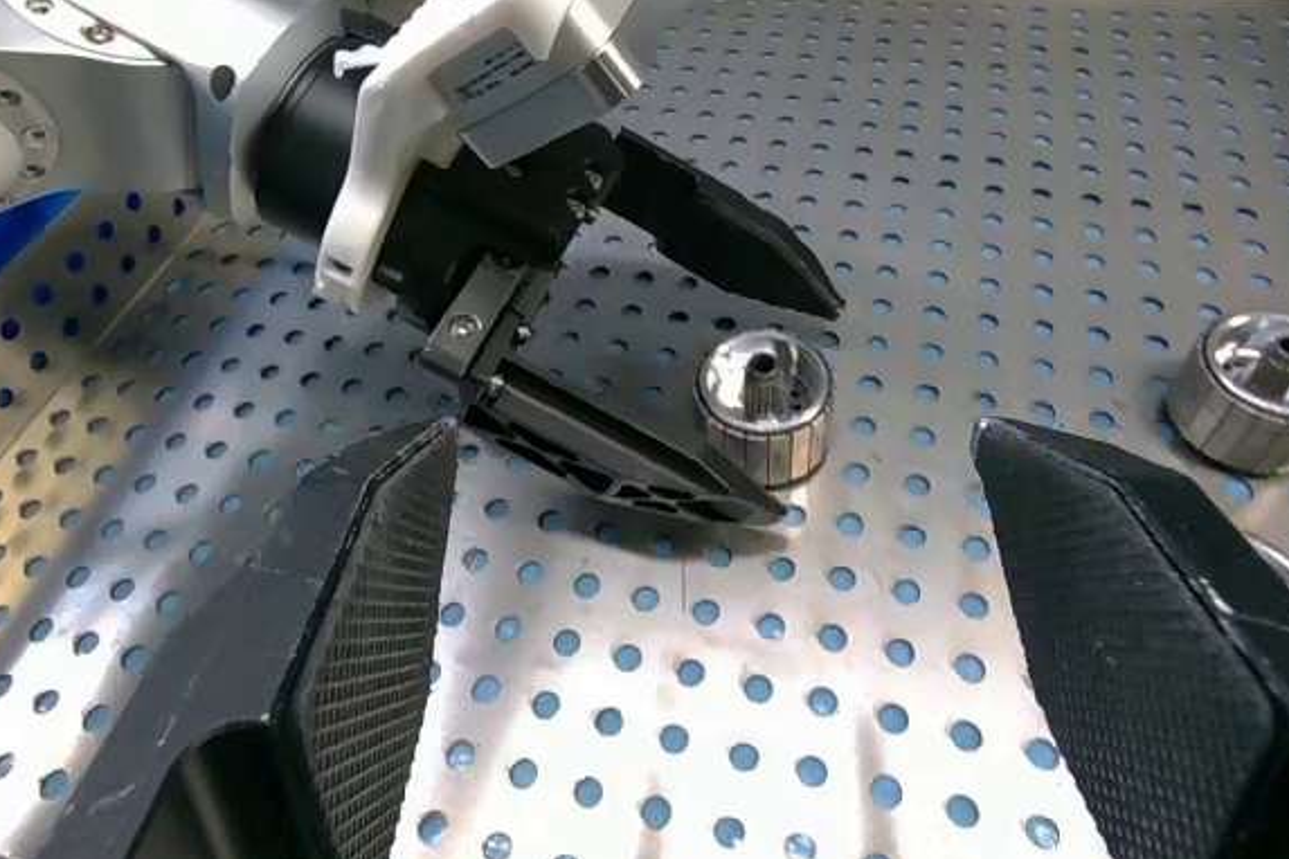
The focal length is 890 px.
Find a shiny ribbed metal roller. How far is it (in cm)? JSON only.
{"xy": [763, 385], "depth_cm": 22.4}
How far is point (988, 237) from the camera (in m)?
0.280
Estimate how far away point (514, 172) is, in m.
0.195
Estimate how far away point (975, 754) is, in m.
0.187
